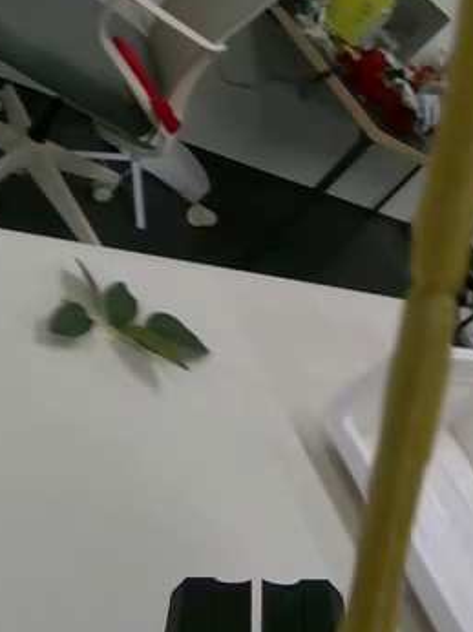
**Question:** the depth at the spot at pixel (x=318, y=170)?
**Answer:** 3.12 meters

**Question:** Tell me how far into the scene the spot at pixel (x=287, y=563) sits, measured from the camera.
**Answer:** 0.53 meters

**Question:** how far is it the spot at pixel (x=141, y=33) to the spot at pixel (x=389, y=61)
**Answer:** 1.04 meters

